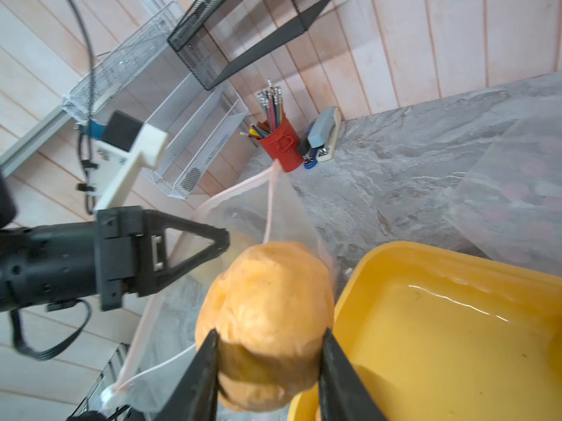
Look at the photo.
(1) What's farther from the viewpoint: pixel <435, 231> or the held potato seen at <267, 313>? Reply in plain English.
Solution: Pixel <435, 231>, it's more distant.
(2) how far away is pixel <421, 160> from the camera in this shot
Reply in plain English.
Solution: Its depth is about 16.7 inches.
(3) What's the z-distance of pixel <475, 239> from the camera? Reply in plain English.
Solution: Maybe 12.2 inches.
(4) Is the separation between pixel <181, 227> and the camera under 5 inches?
Solution: No.
(5) Depth estimate for pixel <357, 209>, please. Reply in plain English.
Solution: That's 17.5 inches.
